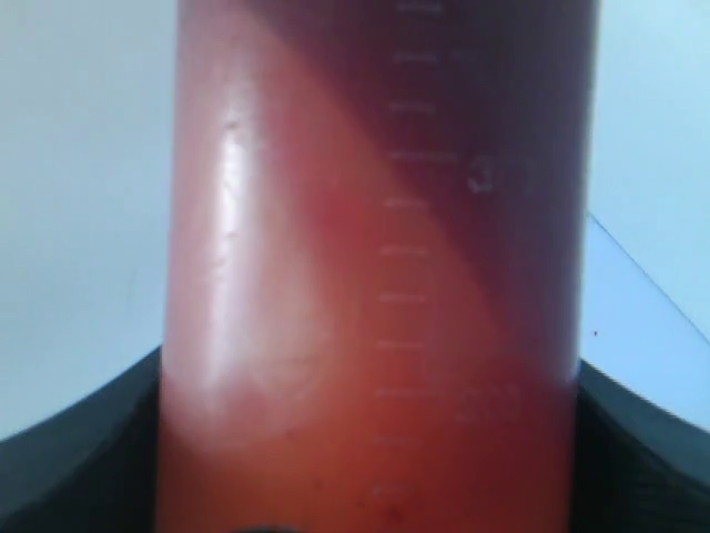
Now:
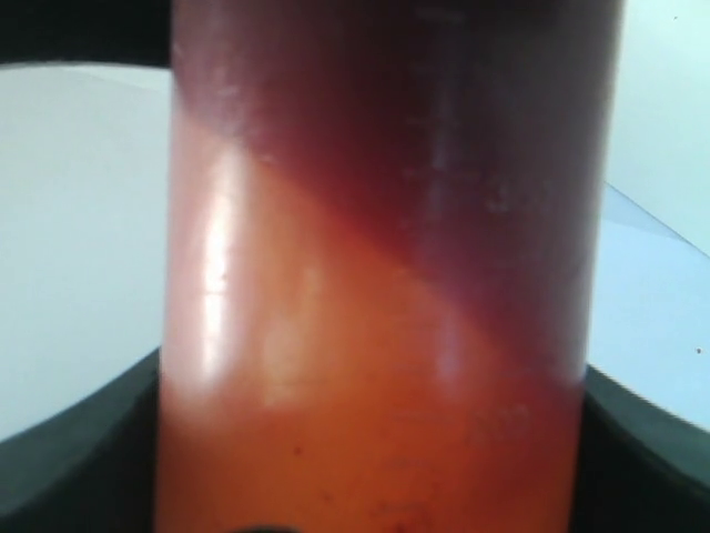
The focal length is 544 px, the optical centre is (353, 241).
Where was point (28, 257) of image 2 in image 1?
out of view
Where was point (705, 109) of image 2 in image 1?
[645, 68]
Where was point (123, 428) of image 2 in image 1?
on the gripper
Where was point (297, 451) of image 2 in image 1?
moved
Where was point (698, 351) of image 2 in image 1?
[596, 331]
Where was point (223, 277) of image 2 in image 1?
moved
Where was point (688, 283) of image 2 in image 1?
[598, 264]
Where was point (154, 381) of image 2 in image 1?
on the gripper
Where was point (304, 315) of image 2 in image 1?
moved
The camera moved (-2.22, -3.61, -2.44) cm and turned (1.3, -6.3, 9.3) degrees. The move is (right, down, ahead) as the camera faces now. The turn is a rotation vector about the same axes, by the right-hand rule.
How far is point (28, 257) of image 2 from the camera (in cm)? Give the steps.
Same point in image 1: out of view, so can't triangulate
Estimated depth: about 30.2 cm
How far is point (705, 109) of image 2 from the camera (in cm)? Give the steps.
Same point in image 1: (645, 68)
Lens distortion: small
Without the rotation = (645, 68) rotated by (-1.3, 6.3, -9.3) degrees = (690, 18)
Shift in y = 18 - 109 = -91 px
Pixels from centre = 18 - 241 = -223 px
Depth = (focal length * move down - pixels from centre * move ahead) / shift = (544 * (-3.61) - (-223) * (-2.44)) / (-91) = (-1963.84 - 544.12) / (-91) = -2507.96 / (-91) = 27.6 cm
